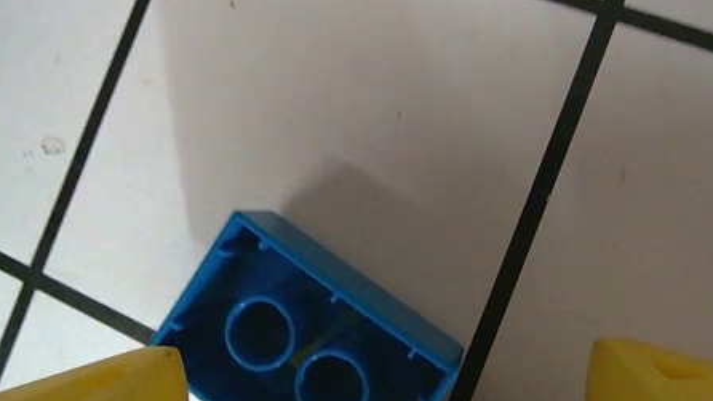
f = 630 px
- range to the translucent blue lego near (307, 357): 11 centimeters.
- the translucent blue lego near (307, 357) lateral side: Left.
